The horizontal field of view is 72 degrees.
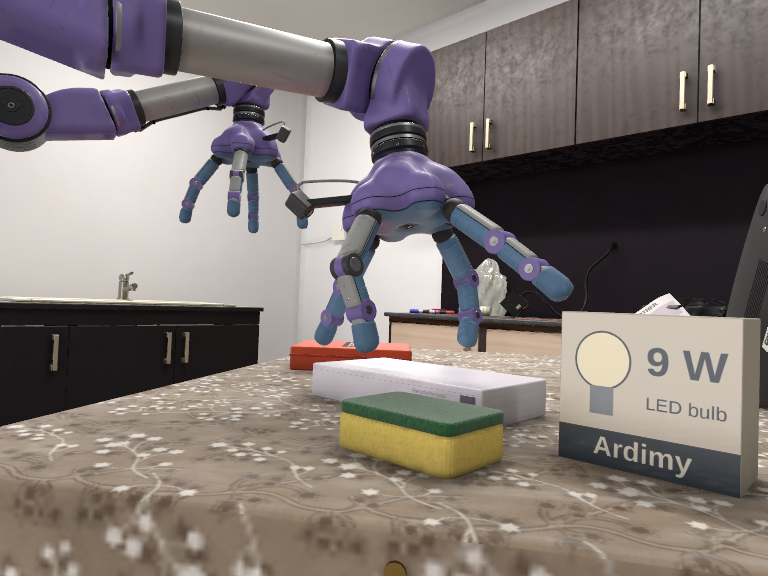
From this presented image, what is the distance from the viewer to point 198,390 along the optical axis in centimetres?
56.0

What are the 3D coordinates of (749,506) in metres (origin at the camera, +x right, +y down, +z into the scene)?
(0.191, 0.114, 0.278)

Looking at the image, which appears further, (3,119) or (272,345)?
(272,345)

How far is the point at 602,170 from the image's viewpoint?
252.5 cm

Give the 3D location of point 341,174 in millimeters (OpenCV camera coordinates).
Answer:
(-304, -812, 3814)

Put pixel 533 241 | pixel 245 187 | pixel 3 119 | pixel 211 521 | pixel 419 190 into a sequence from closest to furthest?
pixel 211 521 → pixel 419 190 → pixel 3 119 → pixel 533 241 → pixel 245 187

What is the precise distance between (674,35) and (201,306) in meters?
2.31

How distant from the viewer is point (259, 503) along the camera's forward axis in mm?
258

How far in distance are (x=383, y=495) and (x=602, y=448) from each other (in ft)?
0.50

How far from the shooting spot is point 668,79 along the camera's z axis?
6.652 feet

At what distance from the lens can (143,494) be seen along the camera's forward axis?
0.27 meters

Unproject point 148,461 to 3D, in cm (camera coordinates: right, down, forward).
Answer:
(-14.0, 10.3, 31.6)

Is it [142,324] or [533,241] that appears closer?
[142,324]

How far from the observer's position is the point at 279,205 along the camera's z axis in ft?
12.96

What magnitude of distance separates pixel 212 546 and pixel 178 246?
3385 millimetres

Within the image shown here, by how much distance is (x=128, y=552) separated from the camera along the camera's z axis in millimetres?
260

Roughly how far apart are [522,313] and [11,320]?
89.05 inches

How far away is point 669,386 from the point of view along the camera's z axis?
31.5 centimetres

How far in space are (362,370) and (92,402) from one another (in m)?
2.13

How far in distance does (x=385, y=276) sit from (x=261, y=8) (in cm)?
179.2

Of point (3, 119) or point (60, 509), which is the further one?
point (3, 119)

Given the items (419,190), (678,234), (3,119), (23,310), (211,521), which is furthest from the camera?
(678,234)

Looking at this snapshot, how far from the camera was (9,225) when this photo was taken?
2728 mm
